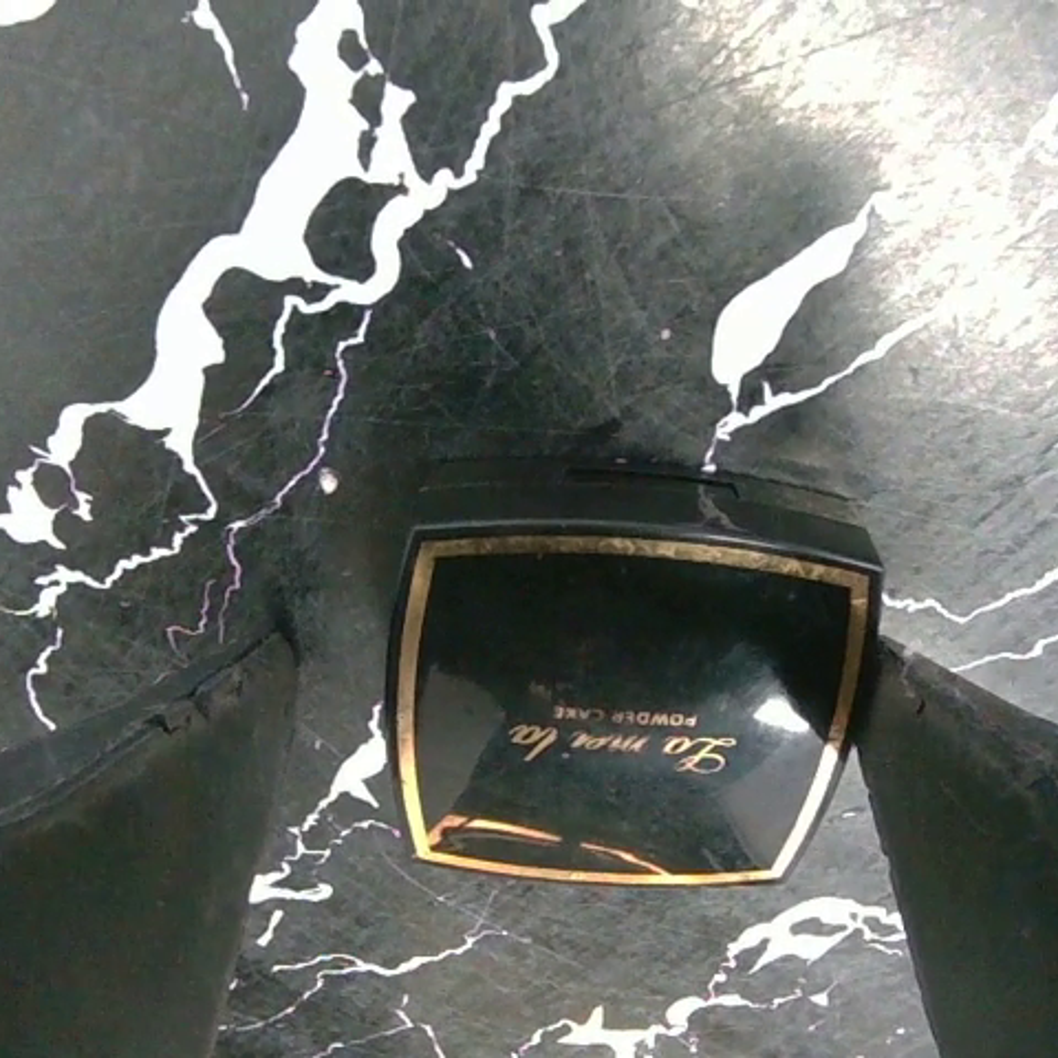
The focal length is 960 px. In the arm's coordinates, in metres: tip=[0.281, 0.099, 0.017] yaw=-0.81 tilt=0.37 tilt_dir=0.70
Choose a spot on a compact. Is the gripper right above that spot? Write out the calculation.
Compact: pixel (633, 627)
Going straight down, the gripper lands at: (571, 651)
Gap right in the image ≈ 0.008 m
Gap up in the image ≈ 0.017 m
Image right, in the arm's axes = (cos(yaw), sin(yaw)) = (cos(-0.81), sin(-0.81)) = (0.689, -0.724)
Image up, in the arm's axes = (-sin(yaw), cos(yaw)) = (0.724, 0.689)
Move = gap right × image right + gap up × image up = 0.008 × (0.689, -0.724) + 0.017 × (0.724, 0.689) = (0.018, 0.006) m
New position = tip + move = (0.281, 0.099) + (0.018, 0.006) = (0.299, 0.105) m
Length of the move = √(0.018² + 0.006²) = 0.019 m
Lined up (within 0.02 m)? 0.019 < 0.02, so yes
